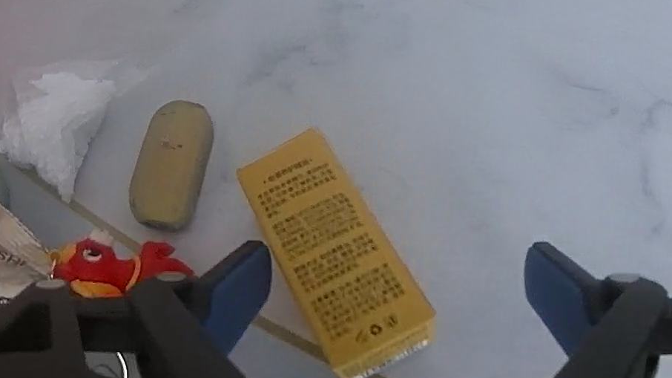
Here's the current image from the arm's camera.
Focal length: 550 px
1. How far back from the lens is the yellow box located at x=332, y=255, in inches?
About 5.9 inches.
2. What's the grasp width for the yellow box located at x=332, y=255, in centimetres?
About 3.1 centimetres.
